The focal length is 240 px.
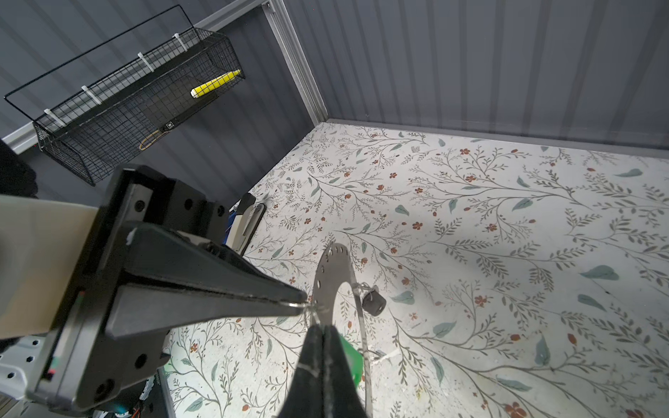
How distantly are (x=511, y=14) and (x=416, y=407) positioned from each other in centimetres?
53.7

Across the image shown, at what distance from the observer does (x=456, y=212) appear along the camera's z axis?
16.54 inches

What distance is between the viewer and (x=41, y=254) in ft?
0.298

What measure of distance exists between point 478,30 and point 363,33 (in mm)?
251

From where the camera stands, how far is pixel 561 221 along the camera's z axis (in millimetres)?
351

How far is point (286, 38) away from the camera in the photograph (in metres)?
0.711

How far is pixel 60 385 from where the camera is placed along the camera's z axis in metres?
0.091

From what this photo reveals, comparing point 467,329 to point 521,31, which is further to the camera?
point 521,31

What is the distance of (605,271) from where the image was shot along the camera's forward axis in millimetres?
299

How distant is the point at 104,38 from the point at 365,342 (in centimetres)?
73.4

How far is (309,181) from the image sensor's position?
0.643m

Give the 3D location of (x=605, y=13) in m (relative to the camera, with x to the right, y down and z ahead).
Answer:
(0.353, -0.239, 0.325)

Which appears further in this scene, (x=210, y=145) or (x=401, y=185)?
(x=210, y=145)

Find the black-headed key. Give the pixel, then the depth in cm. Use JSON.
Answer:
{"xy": [374, 303], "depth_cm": 35.7}

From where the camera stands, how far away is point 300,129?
2.814 feet

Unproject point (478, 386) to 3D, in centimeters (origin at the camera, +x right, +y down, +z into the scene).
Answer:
(15.7, 18.1, 27.5)

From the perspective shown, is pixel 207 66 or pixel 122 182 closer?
pixel 122 182

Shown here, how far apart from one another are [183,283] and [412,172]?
0.486 metres
